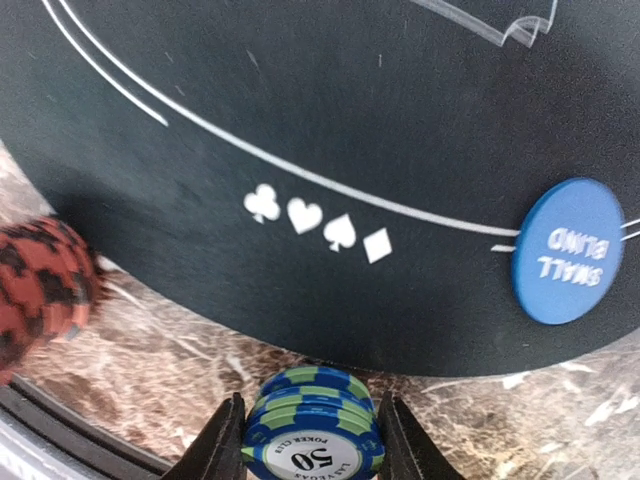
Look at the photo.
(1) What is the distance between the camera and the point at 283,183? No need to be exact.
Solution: 9 cm
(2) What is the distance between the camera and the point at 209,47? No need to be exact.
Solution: 8 cm
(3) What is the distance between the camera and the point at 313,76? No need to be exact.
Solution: 8 cm
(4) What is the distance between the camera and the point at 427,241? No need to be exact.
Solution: 9 cm
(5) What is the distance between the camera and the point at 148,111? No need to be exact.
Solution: 8 cm
